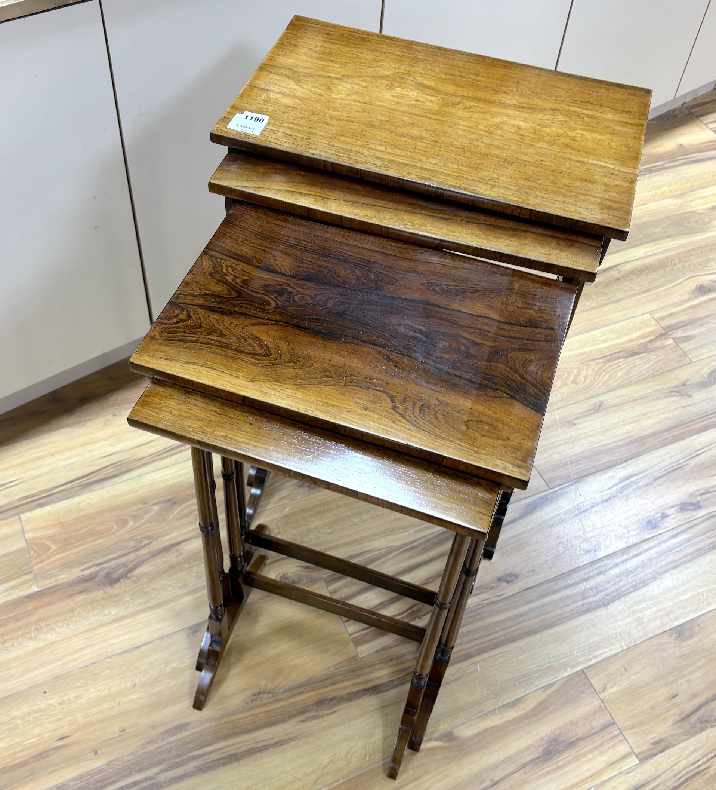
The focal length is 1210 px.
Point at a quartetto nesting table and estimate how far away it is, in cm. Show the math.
Location: (383, 305)
Edges: (201, 703), (472, 56)
Size in pixels = √((472 − 201)² + (703 − 56)²) = 701 px
Real size ≈ 80.1 cm
Distance from the camera = focal length × real size ÷ size in pixels = 1210 × 80.1 ÷ 701 = 138.3 cm
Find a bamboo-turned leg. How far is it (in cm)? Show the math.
Location: (211, 575)
Edges: (201, 708), (204, 452)
Size in pixels = √((204 − 201)² + (708 − 452)²) = 256 px
Real size ≈ 33.0 cm
Distance from the camera = focal length × real size ÷ size in pixels = 1210 × 33.0 ÷ 256 = 156.0 cm
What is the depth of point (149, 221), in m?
1.810
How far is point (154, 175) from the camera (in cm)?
175.9
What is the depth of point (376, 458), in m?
1.256
